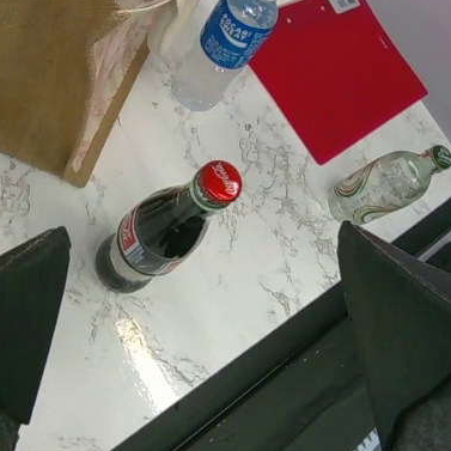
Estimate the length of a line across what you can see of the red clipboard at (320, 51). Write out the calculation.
Physical span ≈ 23.6 cm
Opposite edges: (289, 5), (373, 130)
Span in pixels = sqrt((373 - 289)^2 + (130 - 5)^2) = 151 px
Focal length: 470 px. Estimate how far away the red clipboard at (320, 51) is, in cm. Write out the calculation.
Depth = focal length * physical span / span in pixels = 470 * 23.6 / 151 = 73.5 cm
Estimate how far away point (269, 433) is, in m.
0.476
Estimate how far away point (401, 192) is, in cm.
52.8
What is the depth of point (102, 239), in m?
0.486
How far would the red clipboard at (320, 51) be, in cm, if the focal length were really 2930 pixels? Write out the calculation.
Depth = focal length * physical span / span in pixels = 2930 * 23.6 / 151 = 457.9 cm
